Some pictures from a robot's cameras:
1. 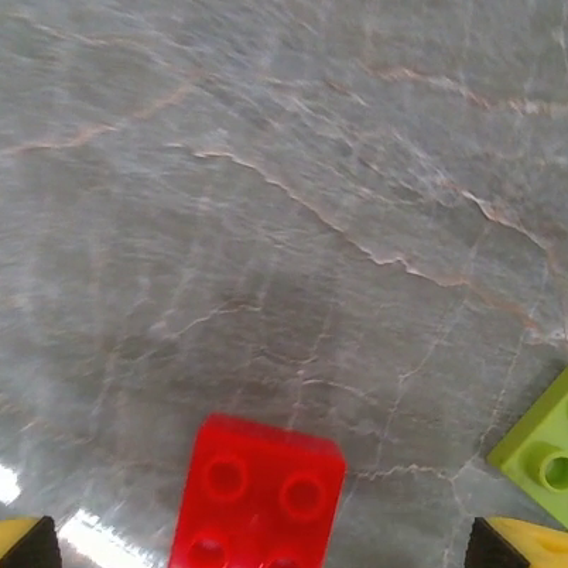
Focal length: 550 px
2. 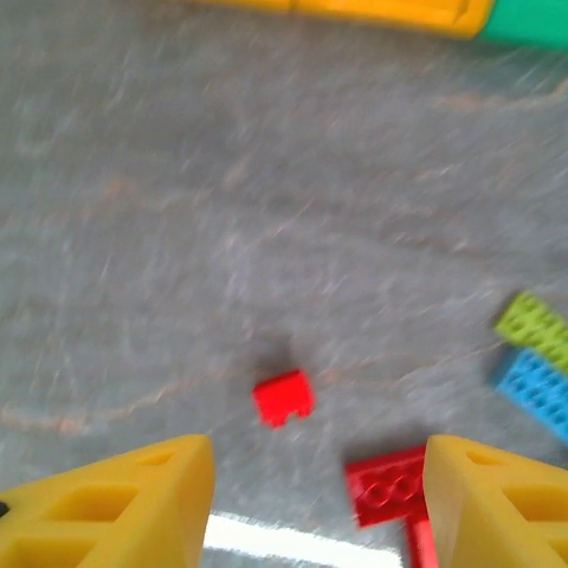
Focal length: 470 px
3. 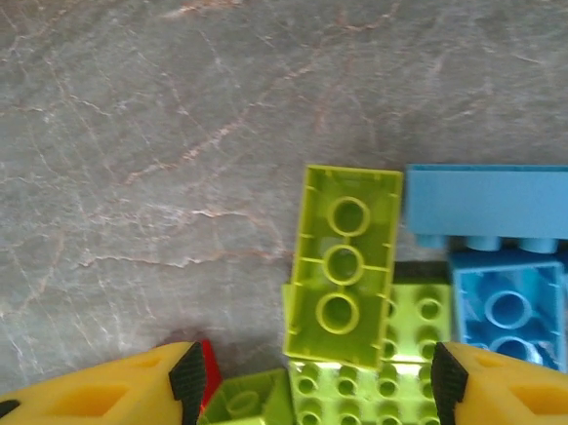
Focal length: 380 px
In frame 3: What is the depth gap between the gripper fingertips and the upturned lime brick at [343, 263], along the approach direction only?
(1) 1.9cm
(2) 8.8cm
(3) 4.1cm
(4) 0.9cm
(3) 4.1cm
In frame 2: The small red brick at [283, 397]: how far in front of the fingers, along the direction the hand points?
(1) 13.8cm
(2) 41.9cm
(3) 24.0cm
(1) 13.8cm
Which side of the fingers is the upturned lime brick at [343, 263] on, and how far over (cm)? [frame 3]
Right: 0.9cm
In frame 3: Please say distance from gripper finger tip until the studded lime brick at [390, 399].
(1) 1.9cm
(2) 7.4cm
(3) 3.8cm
(2) 7.4cm
